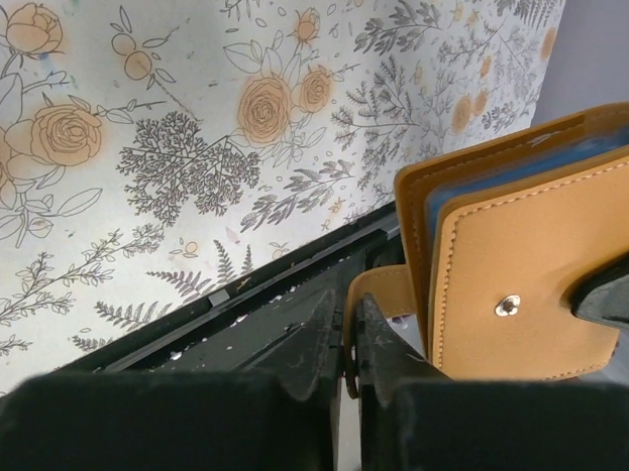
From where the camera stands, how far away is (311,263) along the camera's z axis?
0.360 m

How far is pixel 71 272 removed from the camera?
8.49 inches

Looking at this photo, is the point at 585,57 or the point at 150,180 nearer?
the point at 150,180

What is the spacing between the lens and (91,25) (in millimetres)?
182

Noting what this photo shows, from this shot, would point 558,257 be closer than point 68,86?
Yes

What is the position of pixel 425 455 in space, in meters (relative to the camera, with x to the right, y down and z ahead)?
(0.008, 0.015, 0.029)

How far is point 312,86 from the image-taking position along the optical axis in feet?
0.912

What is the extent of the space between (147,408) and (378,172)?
0.351 metres

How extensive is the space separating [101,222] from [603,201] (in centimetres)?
20.9

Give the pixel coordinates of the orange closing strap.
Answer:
(374, 287)

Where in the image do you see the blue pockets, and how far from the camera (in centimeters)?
[530,161], 11.8 centimeters

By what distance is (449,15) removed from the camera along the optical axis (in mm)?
355

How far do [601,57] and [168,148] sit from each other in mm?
585

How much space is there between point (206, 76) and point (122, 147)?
55mm

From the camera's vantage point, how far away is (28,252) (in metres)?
0.199

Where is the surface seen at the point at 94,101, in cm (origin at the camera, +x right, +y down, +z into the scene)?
(-9.3, -5.7, 19.3)

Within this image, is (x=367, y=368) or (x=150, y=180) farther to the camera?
(x=150, y=180)

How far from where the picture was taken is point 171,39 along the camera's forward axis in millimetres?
205

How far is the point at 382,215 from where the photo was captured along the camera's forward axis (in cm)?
40.9
